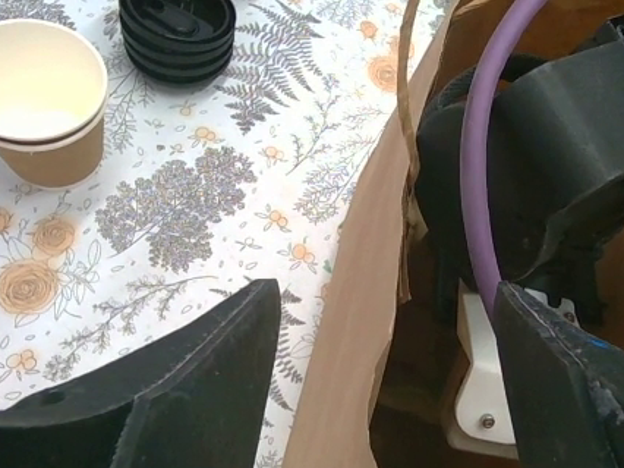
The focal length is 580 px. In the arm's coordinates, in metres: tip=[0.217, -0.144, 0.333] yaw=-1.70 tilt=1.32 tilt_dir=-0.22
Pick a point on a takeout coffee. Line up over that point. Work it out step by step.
Takeout coffee: pixel (27, 87)
Going straight down, the gripper lands at: (248, 419)
Error right in the image ≈ -0.165 m
Error up in the image ≈ 0.177 m
Image right, in the arm's axes = (cos(yaw), sin(yaw)) = (cos(-1.70), sin(-1.70)) = (-0.129, -0.992)
Image up, in the arm's axes = (-sin(yaw), cos(yaw)) = (0.992, -0.129)
Move = error right · image right + error up · image up = -0.165 · (-0.129, -0.992) + 0.177 · (0.992, -0.129) = (0.197, 0.141) m
Target = tip + move = (0.217, -0.144) + (0.197, 0.141) = (0.414, -0.003) m
Length of the move = √(0.197² + 0.141²) = 0.242 m
Lined up to begin with (within 0.02 m)? 0.242 ≥ 0.02, so no
